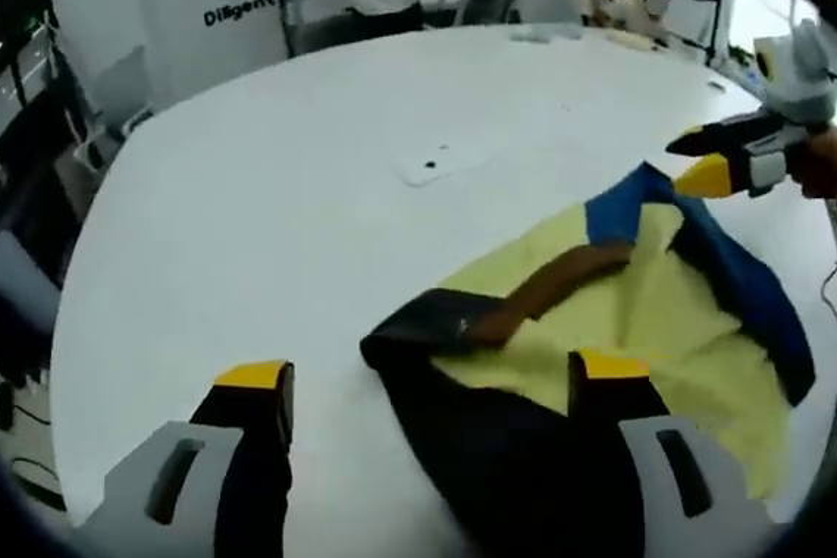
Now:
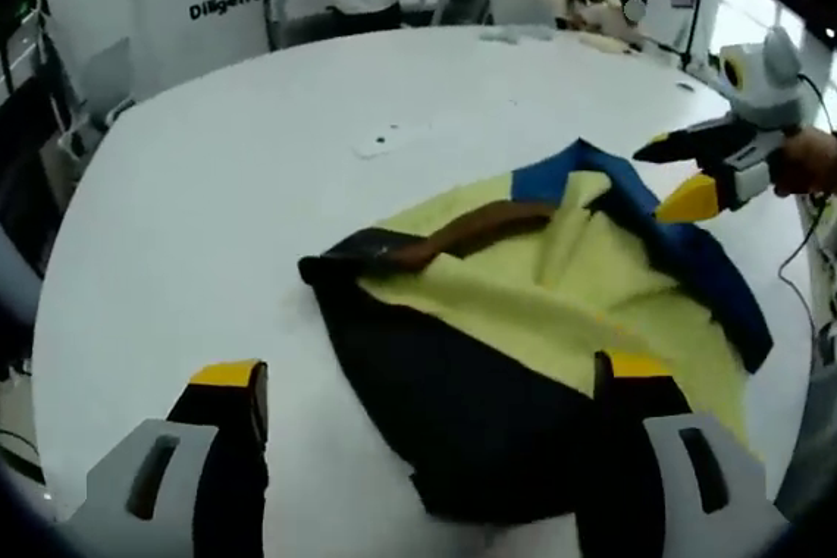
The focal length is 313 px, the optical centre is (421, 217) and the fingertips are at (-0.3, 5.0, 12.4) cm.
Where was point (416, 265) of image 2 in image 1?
[500, 339]
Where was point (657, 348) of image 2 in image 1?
[718, 395]
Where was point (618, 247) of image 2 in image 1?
[688, 289]
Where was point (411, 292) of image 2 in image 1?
[493, 368]
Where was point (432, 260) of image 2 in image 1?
[515, 330]
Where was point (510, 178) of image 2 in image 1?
[583, 214]
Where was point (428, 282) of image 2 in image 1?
[510, 353]
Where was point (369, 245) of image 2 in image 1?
[446, 320]
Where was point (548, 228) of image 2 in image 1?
[624, 273]
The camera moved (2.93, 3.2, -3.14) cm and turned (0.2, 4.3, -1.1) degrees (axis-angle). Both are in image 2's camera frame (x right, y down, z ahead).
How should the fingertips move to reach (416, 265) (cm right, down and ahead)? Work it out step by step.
In image 1: (500, 339)
Lens distortion: too large to triangulate
Depth by eye ≈ 18.4 cm
Right of the camera = (x − centre x) × depth ÷ focal length = (416 − 421) × 18.4 ÷ 313 = -0.3 cm
Down from the camera = (y − centre y) × depth ÷ focal length = (265 − 217) × 18.4 ÷ 313 = 2.8 cm
From the fingertips = (right, down, depth) − fingertips = (-0.3, 2.8, 18.4) − (-0.3, 5.0, 12.4) = (0.0, -2.2, 6.0) cm
If I closed now, would that point be between the fingertips? no
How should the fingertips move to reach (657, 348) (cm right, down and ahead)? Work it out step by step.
In image 1: (718, 395)
Lens distortion: too large to triangulate
Depth by eye ≈ 14.9 cm
Right of the camera ≈ 15.7 cm
Down from the camera ≈ 8.7 cm
From the fingertips = (right, down, depth) − fingertips = (15.7, 8.7, 14.9) − (-0.3, 5.0, 12.4) = (16.0, 3.7, 2.5) cm
If I closed now, would that point be between the fingertips? no
